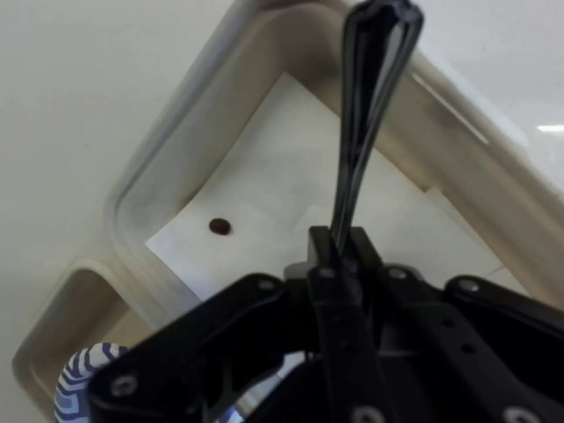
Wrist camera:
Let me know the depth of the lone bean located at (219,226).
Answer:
Looks like 8.9 inches.
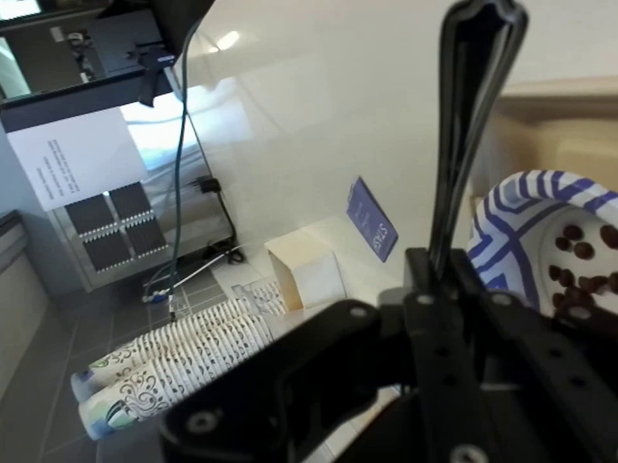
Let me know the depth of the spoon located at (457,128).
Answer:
Looks like 4.9 inches.
